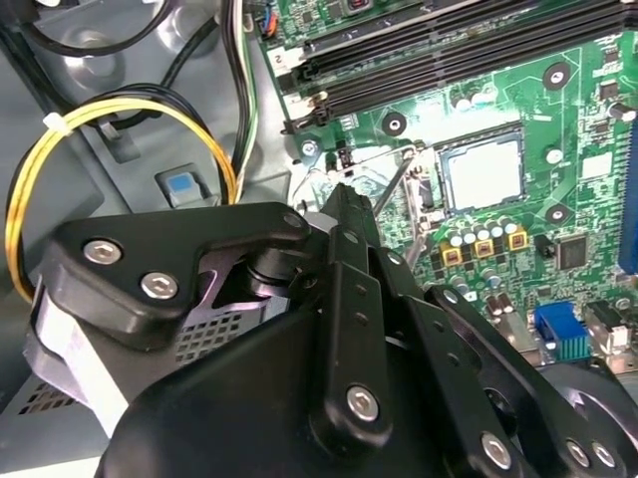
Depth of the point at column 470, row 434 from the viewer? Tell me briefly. Depth: 6.7 cm.
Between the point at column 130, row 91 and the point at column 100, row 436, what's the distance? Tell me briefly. About 10.7 cm apart.
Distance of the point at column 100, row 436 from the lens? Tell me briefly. About 10.1 cm.
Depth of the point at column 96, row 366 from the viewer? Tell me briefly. The point at column 96, row 366 sits about 6.7 cm away.
